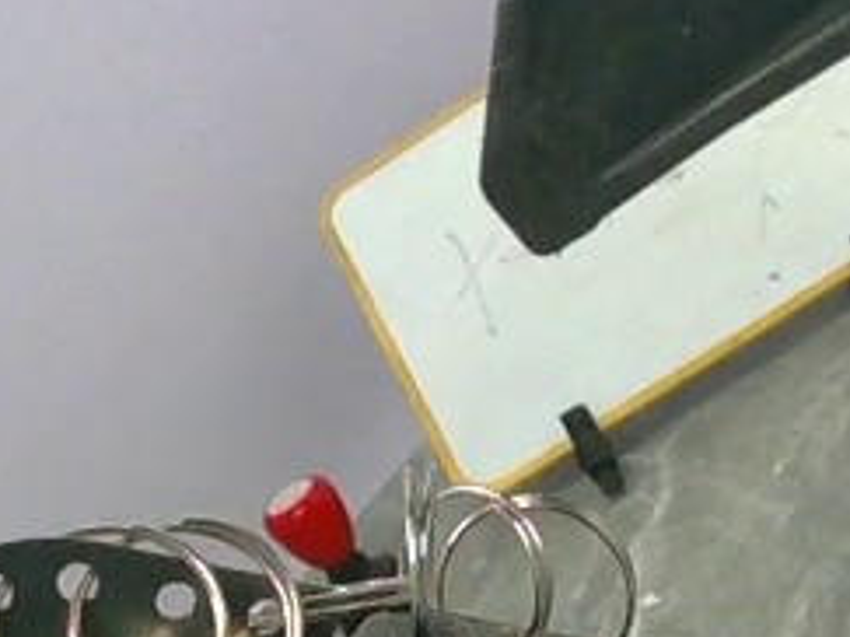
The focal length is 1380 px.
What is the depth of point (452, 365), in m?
0.645
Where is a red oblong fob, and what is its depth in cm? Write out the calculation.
Location: (313, 519)
Edges: (283, 490), (352, 559)
Size in pixels = √((352 - 283)² + (559 - 490)²) = 98 px
Actual size ≈ 4.3 cm
Distance from the camera = focal length · actual size / size in pixels = 1380 · 4.3 / 98 = 60.6 cm
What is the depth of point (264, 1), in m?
0.727
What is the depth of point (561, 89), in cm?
15.5
